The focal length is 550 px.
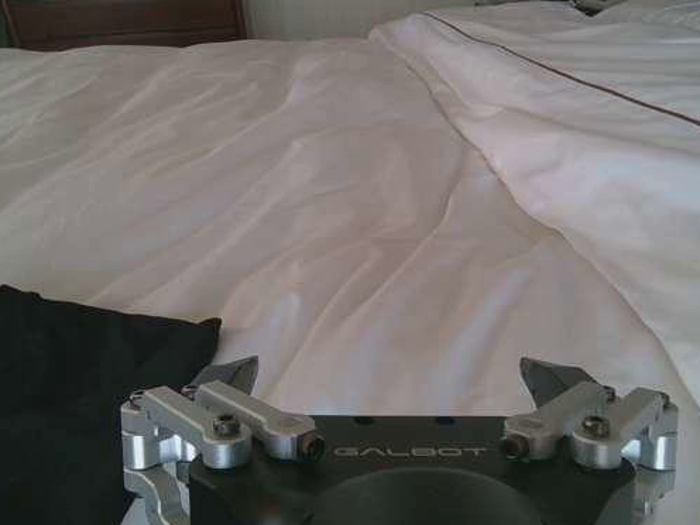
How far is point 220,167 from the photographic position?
2.086ft

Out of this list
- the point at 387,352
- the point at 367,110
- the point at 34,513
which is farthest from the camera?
the point at 367,110

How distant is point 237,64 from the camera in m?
1.11

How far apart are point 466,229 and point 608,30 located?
593 millimetres

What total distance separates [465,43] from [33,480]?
86.3cm

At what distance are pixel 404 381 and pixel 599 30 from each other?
79.1 centimetres

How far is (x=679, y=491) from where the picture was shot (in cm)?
26.5

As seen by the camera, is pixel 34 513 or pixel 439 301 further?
pixel 439 301

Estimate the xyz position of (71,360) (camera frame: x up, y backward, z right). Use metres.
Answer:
(-0.063, -0.363, -0.180)

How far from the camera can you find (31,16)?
2.68m

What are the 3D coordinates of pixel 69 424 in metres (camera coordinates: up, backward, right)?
(-0.090, -0.312, -0.155)

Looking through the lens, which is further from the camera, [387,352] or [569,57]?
[569,57]

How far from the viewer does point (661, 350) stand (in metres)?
0.35

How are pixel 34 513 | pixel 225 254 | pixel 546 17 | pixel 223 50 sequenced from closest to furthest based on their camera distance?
pixel 34 513, pixel 225 254, pixel 546 17, pixel 223 50

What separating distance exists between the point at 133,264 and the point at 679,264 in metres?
0.42

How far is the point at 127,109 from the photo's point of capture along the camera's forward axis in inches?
34.60

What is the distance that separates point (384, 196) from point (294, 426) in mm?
436

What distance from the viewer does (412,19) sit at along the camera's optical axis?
1320 millimetres

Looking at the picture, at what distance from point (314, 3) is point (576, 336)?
129.21 inches

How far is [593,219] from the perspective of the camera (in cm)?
44.5

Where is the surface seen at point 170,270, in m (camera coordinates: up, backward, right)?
(-0.006, -0.463, -0.149)

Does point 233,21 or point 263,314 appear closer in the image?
point 263,314

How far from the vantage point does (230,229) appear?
51.7 centimetres
